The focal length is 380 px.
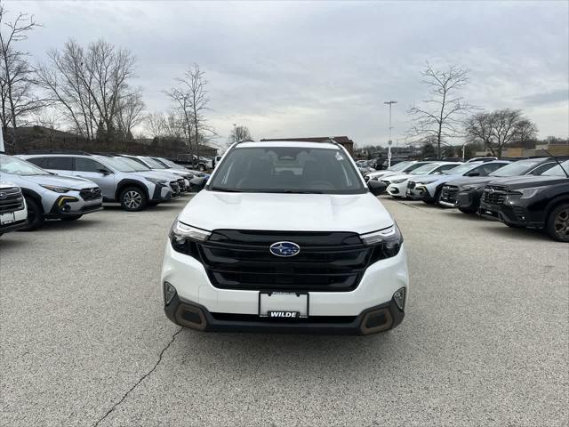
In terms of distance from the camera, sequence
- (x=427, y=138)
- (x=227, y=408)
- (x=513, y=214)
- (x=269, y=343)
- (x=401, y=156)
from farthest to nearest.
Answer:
(x=401, y=156), (x=427, y=138), (x=513, y=214), (x=269, y=343), (x=227, y=408)

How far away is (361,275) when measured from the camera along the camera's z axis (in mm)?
2627

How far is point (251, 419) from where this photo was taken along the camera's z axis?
7.57 feet

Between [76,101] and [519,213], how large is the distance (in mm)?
48051

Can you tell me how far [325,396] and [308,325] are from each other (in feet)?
1.57

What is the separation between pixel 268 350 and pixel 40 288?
3076mm

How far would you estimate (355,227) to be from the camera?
8.89ft

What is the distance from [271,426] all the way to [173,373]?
2.98 ft

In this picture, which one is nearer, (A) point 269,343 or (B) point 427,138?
(A) point 269,343

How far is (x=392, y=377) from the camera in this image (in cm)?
277

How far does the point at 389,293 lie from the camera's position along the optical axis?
269 cm

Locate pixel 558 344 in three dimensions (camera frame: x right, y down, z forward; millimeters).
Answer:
(2359, 1128, 3279)

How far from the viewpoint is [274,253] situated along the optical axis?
258cm

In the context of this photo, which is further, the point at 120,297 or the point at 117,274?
the point at 117,274

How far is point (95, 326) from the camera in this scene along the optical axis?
11.5 ft

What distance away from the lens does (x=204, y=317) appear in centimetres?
263

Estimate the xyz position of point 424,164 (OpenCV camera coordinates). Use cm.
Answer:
(683, -241, 1859)

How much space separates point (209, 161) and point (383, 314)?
43.9 metres

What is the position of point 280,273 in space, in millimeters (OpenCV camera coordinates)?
(-27, 408, 2592)

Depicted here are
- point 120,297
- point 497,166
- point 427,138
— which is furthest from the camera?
point 427,138

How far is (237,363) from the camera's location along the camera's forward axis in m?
2.92

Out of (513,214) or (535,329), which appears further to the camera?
(513,214)

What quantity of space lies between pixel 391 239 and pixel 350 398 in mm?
1120
